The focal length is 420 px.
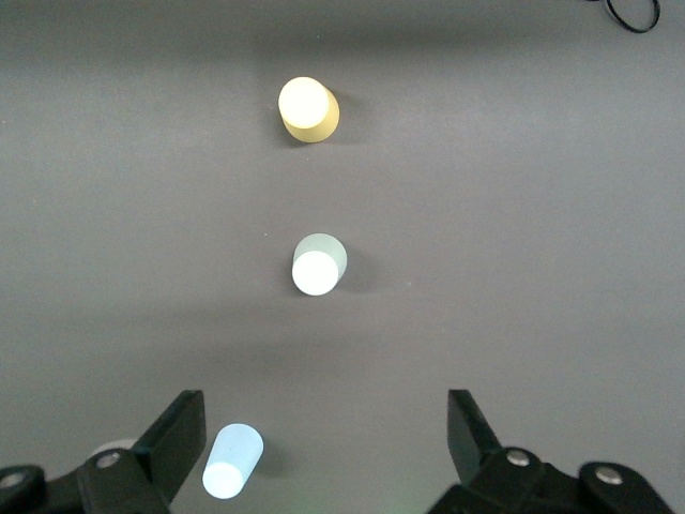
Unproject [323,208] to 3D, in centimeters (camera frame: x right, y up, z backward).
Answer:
(-3.0, 7.0, -57.9)

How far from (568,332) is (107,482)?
0.642m

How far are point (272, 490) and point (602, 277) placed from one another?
23.78 inches

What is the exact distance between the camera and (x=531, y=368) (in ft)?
2.030

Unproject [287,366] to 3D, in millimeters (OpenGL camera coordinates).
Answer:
(-87, -163, -625)

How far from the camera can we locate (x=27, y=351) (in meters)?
0.628

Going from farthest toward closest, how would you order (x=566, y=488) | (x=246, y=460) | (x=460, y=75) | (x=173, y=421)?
1. (x=246, y=460)
2. (x=460, y=75)
3. (x=173, y=421)
4. (x=566, y=488)

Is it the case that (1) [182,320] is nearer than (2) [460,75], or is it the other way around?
(2) [460,75]

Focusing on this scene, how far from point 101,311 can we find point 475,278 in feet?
1.817

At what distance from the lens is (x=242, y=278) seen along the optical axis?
600 mm

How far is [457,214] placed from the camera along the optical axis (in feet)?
1.893

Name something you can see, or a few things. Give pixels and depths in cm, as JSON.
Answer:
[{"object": "blue cup", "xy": [232, 460], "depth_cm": 57.0}]

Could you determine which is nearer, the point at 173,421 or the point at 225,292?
the point at 173,421

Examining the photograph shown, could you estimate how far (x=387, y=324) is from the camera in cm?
61.0

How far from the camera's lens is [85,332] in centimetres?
62.0

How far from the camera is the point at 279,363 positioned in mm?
624

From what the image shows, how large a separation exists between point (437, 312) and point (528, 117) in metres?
0.294

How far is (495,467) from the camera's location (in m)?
0.103
